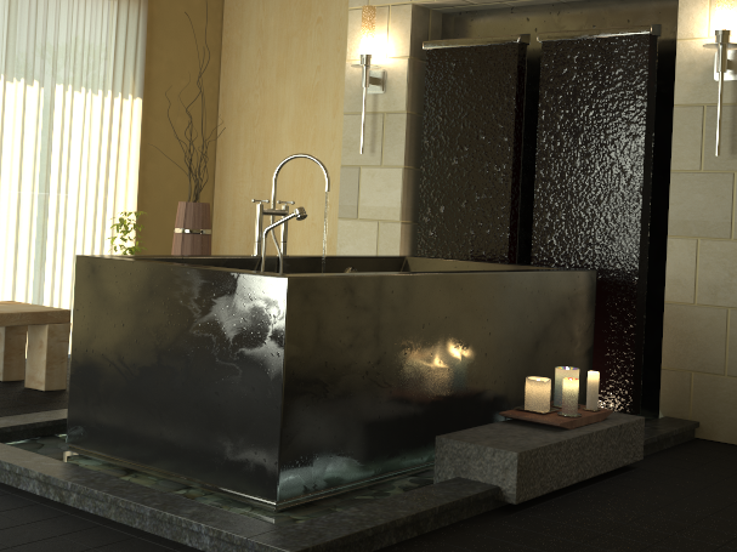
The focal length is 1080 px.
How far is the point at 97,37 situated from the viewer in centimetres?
649

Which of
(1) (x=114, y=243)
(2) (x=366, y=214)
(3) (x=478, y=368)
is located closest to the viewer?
(3) (x=478, y=368)

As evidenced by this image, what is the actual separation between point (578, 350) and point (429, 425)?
1.18 m

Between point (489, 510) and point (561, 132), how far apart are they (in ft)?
7.94

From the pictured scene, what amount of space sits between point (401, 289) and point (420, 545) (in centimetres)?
96

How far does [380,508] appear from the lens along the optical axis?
326cm

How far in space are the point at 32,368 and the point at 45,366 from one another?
4.3 inches

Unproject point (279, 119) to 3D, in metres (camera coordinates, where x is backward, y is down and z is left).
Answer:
(-7.03, -1.03, 0.58)

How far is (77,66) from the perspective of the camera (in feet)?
21.0

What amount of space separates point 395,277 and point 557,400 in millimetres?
939

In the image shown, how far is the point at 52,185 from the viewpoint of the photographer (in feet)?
20.8

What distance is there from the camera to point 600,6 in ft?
18.3

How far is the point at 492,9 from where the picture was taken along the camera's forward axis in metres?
5.99

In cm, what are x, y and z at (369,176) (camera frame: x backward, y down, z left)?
(-616, -57, -1)

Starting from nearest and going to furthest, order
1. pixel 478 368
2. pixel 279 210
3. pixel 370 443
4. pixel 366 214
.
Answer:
pixel 370 443 < pixel 478 368 < pixel 279 210 < pixel 366 214

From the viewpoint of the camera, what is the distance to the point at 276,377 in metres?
3.38

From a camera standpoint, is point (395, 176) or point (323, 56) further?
point (323, 56)

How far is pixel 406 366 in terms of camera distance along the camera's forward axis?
387 cm

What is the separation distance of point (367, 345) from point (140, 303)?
810 mm

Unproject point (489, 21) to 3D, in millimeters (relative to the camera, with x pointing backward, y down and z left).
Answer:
(-6007, -1440, -687)

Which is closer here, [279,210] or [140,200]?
[279,210]

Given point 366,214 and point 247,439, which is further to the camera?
point 366,214

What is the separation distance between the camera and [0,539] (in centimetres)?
305
